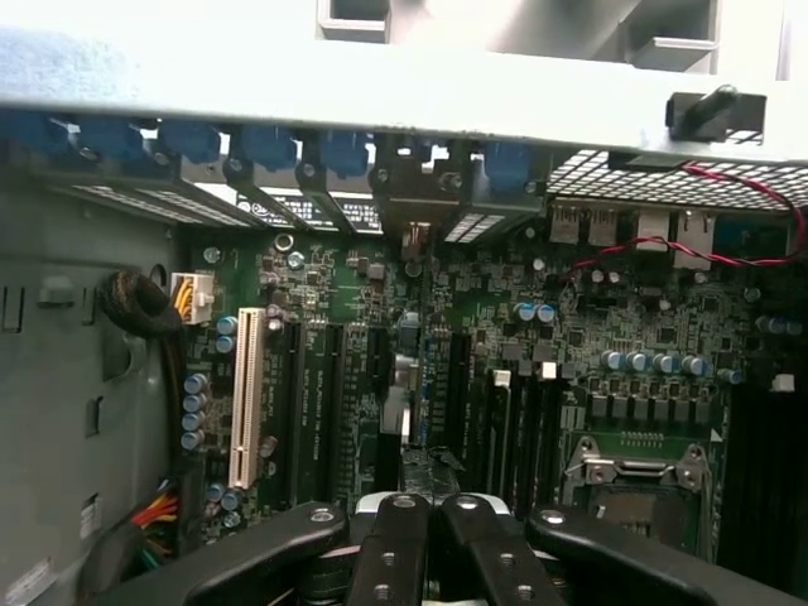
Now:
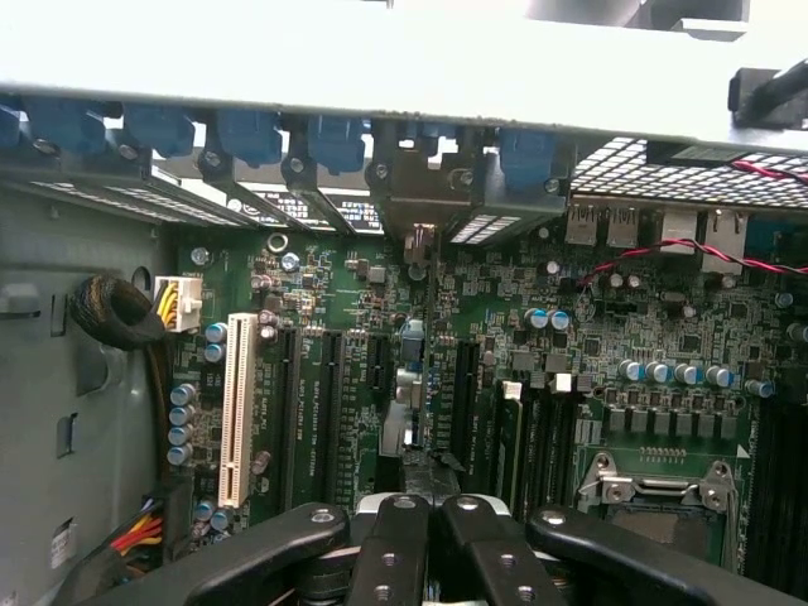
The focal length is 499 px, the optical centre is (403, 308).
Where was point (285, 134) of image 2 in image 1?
[299, 143]
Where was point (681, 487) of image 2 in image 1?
[659, 469]
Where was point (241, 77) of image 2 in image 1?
[270, 99]
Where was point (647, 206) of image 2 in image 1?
[624, 207]
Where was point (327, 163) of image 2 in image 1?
[336, 168]
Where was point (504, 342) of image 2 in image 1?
[494, 334]
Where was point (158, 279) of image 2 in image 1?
[174, 275]
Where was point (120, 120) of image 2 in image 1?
[155, 131]
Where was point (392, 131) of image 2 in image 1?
[392, 141]
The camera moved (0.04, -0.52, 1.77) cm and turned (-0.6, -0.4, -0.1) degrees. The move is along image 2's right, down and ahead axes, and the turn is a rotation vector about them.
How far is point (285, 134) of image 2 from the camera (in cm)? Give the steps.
Match in image 1: (299, 143)
Lens distortion: small
Corrected for the turn = (299, 143) rotated by (0.6, 0.4, 0.1) degrees = (303, 137)
Disparity in x = 303 - 285 = 18 px
Pixels from centre = 303 - 403 = -100 px
Depth = (focal length · move right - pixels from centre · move ahead) / disparity = (499 · 0.04 - (-100) · 1.77) / 18 = (19.96 - (-177)) / 18 = 196.96 / 18 = 10.9 cm
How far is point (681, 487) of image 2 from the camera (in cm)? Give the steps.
Match in image 1: (659, 469)
Lens distortion: small
Corrected for the turn = (659, 469) rotated by (0.6, 0.4, 0.1) degrees = (662, 464)
Disparity in y = 464 - 487 = -23 px
Pixels from centre = 464 - 308 = 156 px
Depth = (focal length · move down - pixels from centre · move ahead) / disparity = (499 · (-0.52) - 156 · 1.77) / (-23) = (-259.48 - 276.12) / (-23) = -535.6 / (-23) = 23.3 cm
